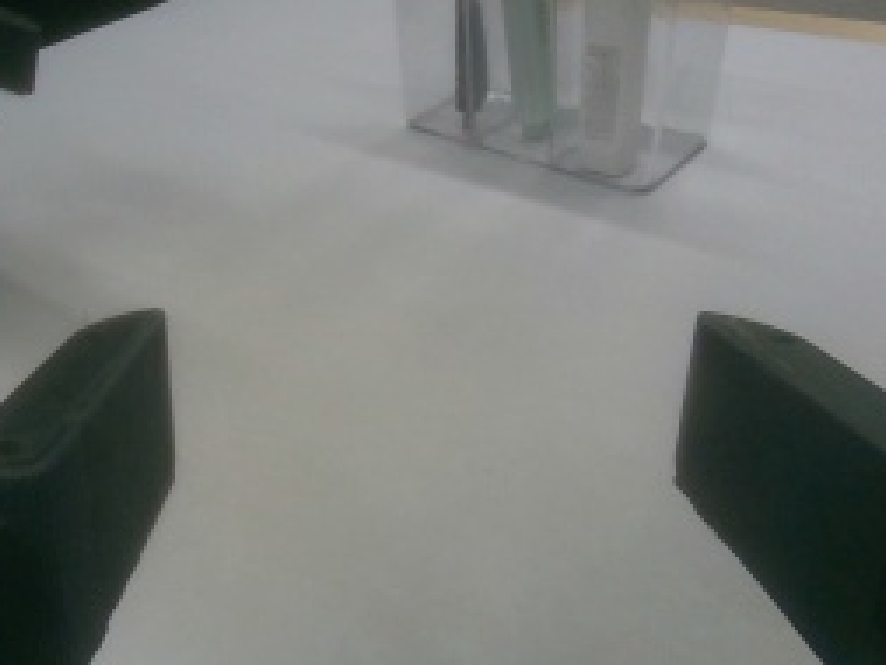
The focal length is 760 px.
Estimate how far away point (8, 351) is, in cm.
26.7
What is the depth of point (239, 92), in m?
0.44
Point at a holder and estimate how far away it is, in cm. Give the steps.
Location: (562, 33)
Edges: (400, 38), (723, 38)
Span in pixels = 723 - 400 = 323 px
Actual span ≈ 13.2 cm
Distance from the camera = focal length · actual span / span in pixels = 760 · 13.2 / 323 = 31.1 cm
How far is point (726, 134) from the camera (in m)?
0.33
